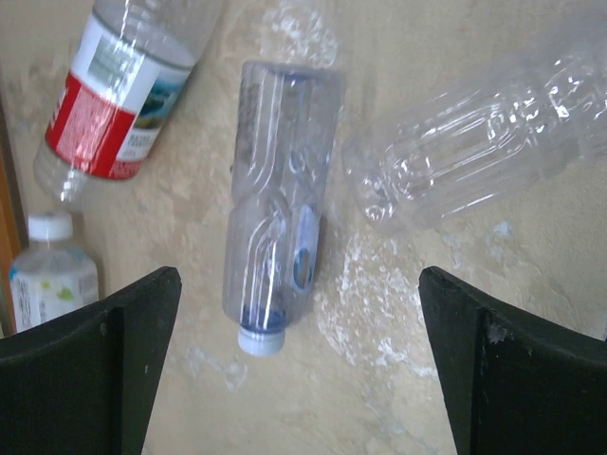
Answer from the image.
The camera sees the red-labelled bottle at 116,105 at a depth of 24 cm.
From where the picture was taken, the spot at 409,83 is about 23 cm away.
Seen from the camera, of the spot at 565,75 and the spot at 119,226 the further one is the spot at 119,226.
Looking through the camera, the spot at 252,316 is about 26 cm away.
